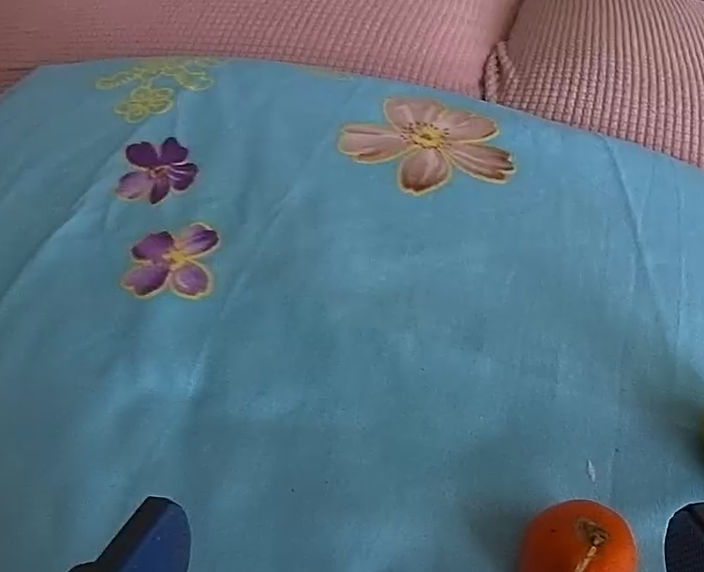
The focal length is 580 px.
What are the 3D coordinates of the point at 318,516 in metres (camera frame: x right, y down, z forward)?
(-0.012, 0.071, 0.169)

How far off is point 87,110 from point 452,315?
24.7cm

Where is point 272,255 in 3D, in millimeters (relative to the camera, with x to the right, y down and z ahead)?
(-33, -13, 238)

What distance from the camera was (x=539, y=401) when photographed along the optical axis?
197 mm

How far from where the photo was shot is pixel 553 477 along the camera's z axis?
0.178 m

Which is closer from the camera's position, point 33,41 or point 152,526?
point 152,526

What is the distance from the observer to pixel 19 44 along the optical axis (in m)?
0.454

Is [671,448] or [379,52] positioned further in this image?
[379,52]

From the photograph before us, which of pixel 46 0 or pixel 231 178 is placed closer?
pixel 231 178

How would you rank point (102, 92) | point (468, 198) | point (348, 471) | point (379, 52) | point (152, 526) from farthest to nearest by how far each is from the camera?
1. point (379, 52)
2. point (102, 92)
3. point (468, 198)
4. point (348, 471)
5. point (152, 526)

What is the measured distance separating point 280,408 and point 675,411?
0.490 feet

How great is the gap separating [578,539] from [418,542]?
5.0 cm

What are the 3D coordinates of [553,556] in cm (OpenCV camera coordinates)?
(5.6, 7.6, 14.2)

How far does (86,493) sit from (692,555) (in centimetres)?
17.5

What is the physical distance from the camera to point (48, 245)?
0.238m

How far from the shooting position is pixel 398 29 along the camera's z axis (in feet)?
1.366

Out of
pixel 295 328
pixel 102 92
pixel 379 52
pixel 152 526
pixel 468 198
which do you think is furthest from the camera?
pixel 379 52

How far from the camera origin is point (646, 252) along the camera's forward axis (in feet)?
0.805

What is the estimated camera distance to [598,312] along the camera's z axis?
223mm

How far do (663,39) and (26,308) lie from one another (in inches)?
20.32

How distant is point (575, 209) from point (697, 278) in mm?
69

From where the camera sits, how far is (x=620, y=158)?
0.290 metres

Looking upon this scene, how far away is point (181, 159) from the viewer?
10.93 inches
